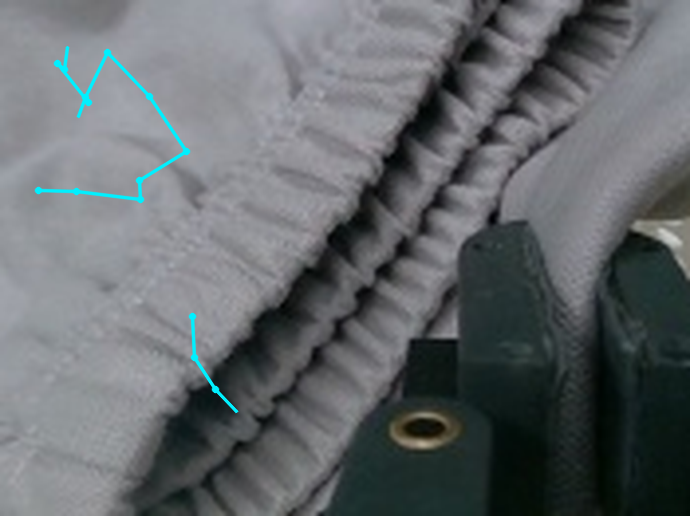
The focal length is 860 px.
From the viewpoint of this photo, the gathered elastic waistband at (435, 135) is 139 mm away.
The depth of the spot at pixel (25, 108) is 188 mm.
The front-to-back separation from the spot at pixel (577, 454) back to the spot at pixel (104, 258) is 82 mm.
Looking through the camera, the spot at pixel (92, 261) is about 170 mm away.
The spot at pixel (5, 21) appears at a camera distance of 191 mm.
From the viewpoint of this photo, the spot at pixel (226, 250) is 138 mm away.
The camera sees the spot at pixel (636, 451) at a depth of 73 mm.
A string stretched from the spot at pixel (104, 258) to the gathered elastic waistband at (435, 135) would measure 69 mm.
